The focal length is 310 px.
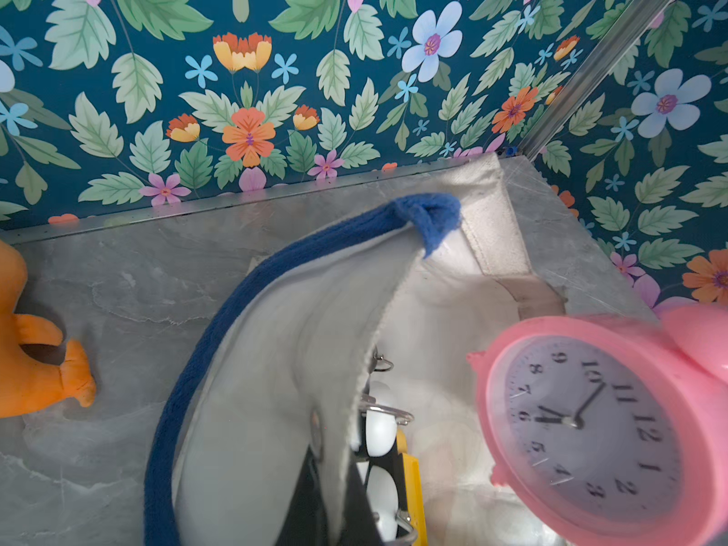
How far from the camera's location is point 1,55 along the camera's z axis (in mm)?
236

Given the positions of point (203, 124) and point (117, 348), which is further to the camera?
point (203, 124)

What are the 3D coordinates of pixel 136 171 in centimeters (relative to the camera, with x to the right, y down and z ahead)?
(-29.7, -12.4, 36.9)

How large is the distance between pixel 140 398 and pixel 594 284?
2.174 ft

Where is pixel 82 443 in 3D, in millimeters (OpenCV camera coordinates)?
(-268, 152, 261)

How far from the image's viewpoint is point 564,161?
2.272 ft

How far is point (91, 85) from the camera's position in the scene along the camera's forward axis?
0.282 m

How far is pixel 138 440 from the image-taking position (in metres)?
0.276

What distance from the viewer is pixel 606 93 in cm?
60.5

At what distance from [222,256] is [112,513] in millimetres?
265

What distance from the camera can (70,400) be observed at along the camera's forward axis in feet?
0.895

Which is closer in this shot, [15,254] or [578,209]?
[15,254]

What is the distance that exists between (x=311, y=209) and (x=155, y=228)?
0.710ft

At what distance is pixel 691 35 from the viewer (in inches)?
19.92

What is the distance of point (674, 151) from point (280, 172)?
0.640 meters

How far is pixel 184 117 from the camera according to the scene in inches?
13.64

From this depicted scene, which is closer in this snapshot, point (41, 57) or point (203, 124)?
point (41, 57)

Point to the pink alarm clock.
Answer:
[598, 425]
